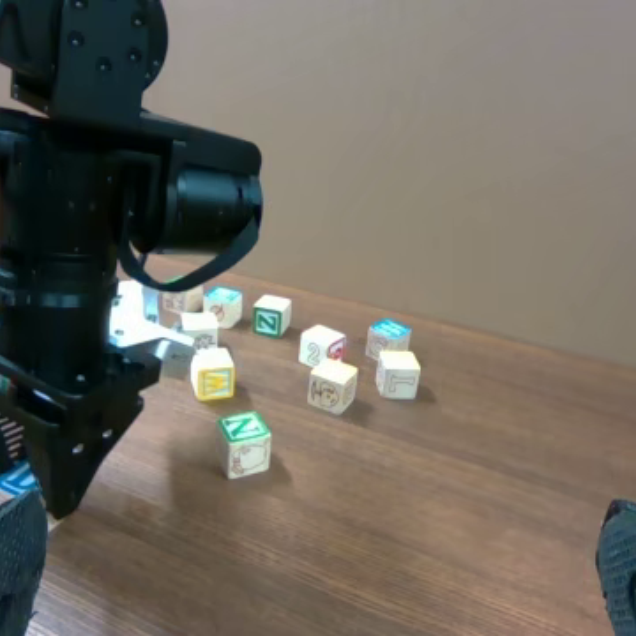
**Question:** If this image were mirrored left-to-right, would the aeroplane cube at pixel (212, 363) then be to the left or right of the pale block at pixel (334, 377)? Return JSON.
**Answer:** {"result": "right"}

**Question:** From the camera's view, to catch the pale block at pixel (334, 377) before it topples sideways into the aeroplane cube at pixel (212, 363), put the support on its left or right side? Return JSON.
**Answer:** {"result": "left"}

